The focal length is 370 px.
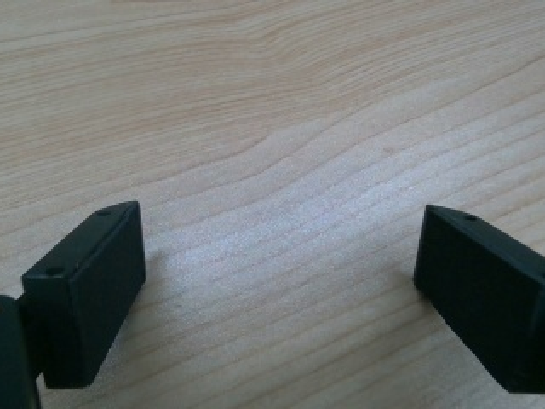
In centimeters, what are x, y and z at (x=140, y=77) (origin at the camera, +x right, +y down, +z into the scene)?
(-5.2, -5.0, 14.2)

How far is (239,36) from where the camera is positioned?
6.15 inches

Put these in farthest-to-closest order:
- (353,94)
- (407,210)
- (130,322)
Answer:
(353,94)
(407,210)
(130,322)

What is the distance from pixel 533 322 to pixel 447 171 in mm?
76

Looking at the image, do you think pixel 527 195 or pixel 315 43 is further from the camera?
pixel 315 43

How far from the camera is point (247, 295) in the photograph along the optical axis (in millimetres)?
108

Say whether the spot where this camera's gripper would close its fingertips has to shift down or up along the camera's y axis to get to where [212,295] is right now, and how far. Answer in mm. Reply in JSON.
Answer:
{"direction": "down", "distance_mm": 19}

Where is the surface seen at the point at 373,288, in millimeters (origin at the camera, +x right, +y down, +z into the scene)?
(30, 25, 112)

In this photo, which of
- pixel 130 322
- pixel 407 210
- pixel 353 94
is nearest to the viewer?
pixel 130 322

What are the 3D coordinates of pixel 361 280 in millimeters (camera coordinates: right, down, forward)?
(27, 23, 113)

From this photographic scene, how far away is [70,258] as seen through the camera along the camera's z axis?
63 millimetres

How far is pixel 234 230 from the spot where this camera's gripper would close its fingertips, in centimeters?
1.4

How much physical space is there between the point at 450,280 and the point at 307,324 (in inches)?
1.58

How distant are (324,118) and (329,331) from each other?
0.076m

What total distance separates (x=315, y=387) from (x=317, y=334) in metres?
0.013

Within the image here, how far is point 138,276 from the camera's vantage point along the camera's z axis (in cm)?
9.2

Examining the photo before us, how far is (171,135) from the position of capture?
131 mm

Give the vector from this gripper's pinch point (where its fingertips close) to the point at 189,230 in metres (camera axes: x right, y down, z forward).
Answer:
(-0.027, 0.001, 0.001)

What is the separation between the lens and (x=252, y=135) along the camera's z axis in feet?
0.438

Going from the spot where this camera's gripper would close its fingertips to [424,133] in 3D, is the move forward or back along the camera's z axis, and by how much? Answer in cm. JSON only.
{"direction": "forward", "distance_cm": 2.5}

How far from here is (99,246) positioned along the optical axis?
6.9 centimetres

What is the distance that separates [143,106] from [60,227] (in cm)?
5.3

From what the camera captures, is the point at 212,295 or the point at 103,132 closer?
the point at 212,295

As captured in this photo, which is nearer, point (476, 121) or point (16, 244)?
point (16, 244)

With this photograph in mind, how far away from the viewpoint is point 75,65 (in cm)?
14.3

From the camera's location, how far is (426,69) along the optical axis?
15.4cm
